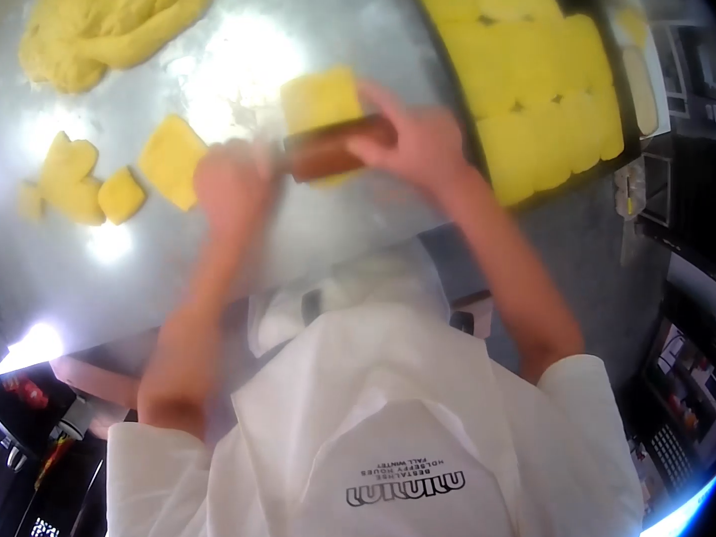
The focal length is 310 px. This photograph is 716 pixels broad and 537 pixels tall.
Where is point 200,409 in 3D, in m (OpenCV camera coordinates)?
(-0.168, 0.163, 0.286)

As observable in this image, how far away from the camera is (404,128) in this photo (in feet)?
0.995

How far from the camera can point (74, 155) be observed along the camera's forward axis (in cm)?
29.9

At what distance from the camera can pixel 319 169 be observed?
1.084 feet

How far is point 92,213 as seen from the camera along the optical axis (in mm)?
348

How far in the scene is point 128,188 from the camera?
0.322m

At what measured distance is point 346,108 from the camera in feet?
1.144

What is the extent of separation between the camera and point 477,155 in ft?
1.214

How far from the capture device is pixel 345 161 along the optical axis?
32.3cm

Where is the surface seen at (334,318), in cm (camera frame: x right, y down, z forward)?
(-2.3, 5.0, 30.8)

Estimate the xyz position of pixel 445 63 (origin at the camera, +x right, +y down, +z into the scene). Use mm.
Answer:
(127, -262, 329)

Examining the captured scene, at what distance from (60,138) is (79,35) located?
7.07 inches

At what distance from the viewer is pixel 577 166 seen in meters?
0.413
